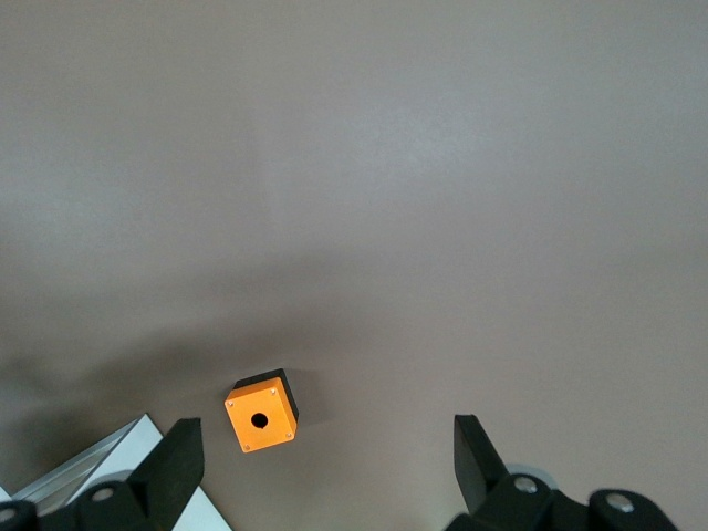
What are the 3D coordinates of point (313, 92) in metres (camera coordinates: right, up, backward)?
(-0.055, 0.224, -0.545)

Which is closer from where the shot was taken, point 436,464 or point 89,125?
point 89,125

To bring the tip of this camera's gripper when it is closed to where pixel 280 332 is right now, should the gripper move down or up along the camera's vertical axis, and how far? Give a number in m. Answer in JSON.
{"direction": "down", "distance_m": 0.031}

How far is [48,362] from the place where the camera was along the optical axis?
23.65 inches

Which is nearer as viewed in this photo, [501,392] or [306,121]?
[306,121]

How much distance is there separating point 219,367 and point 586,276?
0.531 meters

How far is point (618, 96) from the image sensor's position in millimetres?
551

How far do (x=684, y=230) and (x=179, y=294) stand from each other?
2.294 ft

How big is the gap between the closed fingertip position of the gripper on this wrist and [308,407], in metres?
0.482

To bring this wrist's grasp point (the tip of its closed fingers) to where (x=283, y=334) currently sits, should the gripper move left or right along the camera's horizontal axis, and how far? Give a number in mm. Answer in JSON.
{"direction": "left", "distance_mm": 91}

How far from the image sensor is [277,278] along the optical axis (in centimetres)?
58.6

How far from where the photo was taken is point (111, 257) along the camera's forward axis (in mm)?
578

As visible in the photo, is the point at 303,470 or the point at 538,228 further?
the point at 303,470

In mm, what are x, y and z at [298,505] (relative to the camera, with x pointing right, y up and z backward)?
(-89, -362, -647)

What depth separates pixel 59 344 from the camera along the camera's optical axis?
597 millimetres

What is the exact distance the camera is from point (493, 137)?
55.8cm

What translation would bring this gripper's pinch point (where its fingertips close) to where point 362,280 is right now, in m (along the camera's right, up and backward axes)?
(0.019, 0.042, -0.425)

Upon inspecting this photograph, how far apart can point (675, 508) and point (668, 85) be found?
62.3 centimetres

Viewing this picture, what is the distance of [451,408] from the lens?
623 millimetres

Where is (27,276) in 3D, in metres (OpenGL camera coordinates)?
(-0.450, -0.012, -0.579)

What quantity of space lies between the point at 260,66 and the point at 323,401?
0.460m

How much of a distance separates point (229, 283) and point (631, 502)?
547mm

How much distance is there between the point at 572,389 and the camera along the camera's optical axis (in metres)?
0.621

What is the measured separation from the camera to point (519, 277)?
1.938ft

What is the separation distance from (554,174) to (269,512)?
643 millimetres
